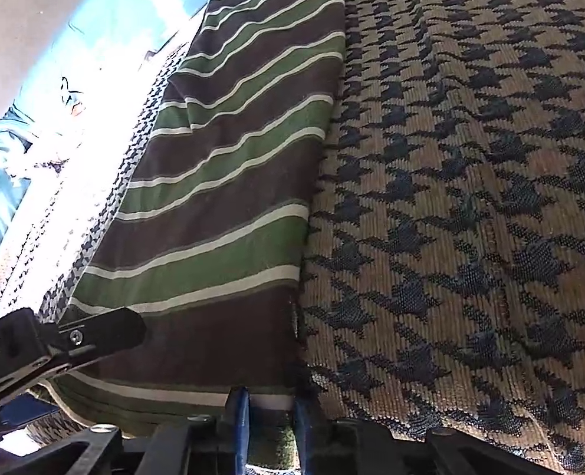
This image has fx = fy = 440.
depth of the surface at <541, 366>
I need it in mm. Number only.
105
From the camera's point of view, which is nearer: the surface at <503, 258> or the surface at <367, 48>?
surface at <503, 258>
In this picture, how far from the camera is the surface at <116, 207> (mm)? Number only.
386
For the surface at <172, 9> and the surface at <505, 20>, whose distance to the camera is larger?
surface at <172, 9>
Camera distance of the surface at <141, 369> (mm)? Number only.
211
